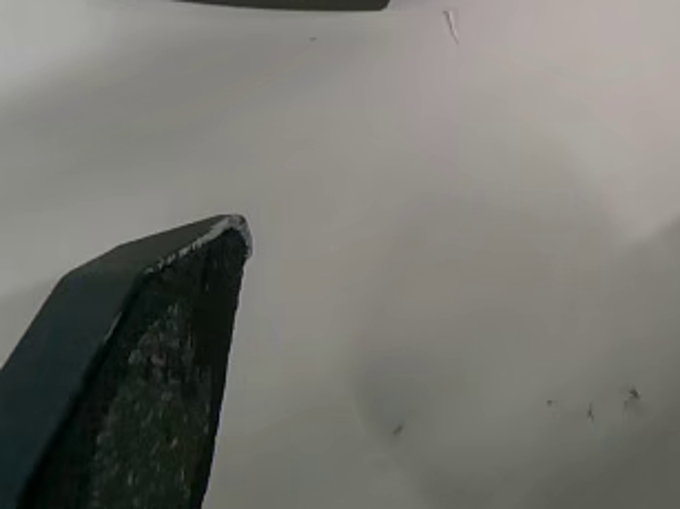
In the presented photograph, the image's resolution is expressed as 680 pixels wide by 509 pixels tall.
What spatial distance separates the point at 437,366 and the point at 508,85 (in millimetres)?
48

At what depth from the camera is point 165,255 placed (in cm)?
8.3

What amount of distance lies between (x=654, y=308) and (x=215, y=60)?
0.080 m

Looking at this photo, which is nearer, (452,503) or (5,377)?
(5,377)

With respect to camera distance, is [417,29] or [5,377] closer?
[5,377]

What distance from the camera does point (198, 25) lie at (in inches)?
5.87

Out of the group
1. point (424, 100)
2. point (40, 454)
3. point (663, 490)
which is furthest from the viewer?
point (424, 100)

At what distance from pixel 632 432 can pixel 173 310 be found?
0.062m

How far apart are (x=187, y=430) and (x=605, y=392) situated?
0.057 meters

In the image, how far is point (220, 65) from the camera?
144 mm

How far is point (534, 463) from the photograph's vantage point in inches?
4.36

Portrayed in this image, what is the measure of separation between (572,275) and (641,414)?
21mm

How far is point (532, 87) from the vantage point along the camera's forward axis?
0.447ft

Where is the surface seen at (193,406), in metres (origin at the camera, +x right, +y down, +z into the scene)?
(-0.013, 0.014, 0.085)

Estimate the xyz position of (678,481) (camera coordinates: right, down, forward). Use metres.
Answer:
(0.042, 0.028, 0.107)

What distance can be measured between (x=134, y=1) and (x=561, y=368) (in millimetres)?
96

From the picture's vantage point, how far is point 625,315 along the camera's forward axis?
0.117m

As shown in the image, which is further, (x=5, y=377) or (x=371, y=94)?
(x=371, y=94)

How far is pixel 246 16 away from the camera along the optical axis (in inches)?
5.88

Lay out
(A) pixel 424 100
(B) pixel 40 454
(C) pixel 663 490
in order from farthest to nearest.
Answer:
(A) pixel 424 100 > (C) pixel 663 490 > (B) pixel 40 454

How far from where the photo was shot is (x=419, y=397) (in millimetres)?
116

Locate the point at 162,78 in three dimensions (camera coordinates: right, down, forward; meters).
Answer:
(-0.028, -0.029, 0.144)

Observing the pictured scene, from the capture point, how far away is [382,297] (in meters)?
0.122
